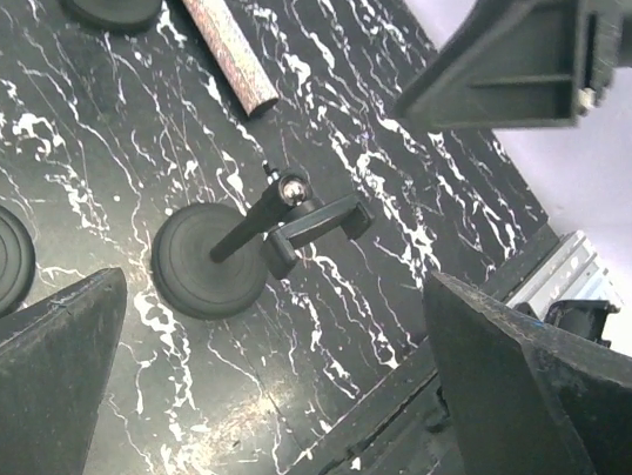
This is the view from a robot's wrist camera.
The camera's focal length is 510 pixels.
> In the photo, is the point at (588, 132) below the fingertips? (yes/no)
no
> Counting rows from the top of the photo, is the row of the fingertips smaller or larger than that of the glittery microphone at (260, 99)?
larger
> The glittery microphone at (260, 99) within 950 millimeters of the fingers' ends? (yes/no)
yes
